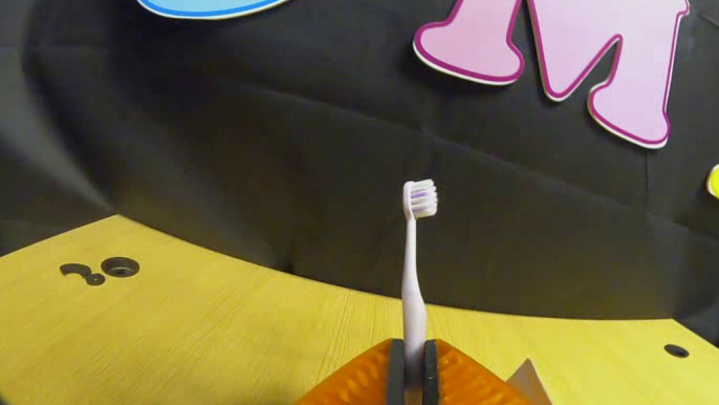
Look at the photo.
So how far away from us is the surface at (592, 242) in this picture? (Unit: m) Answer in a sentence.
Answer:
Relative to the camera, the surface at (592, 242) sits at a depth of 0.362 meters.
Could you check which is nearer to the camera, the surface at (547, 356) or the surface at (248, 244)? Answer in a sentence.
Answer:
Between the surface at (547, 356) and the surface at (248, 244), the lens is nearest to the surface at (547, 356).
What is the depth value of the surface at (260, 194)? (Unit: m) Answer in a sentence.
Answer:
The surface at (260, 194) lies at roughly 0.388 meters from the camera.
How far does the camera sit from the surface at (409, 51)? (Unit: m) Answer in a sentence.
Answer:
Relative to the camera, the surface at (409, 51) sits at a depth of 0.301 meters.
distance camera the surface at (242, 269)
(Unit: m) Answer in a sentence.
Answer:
Measured from the camera, the surface at (242, 269) is 0.427 meters away.
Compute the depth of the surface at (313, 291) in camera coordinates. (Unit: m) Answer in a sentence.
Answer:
From the lens, the surface at (313, 291) is about 0.417 meters away.
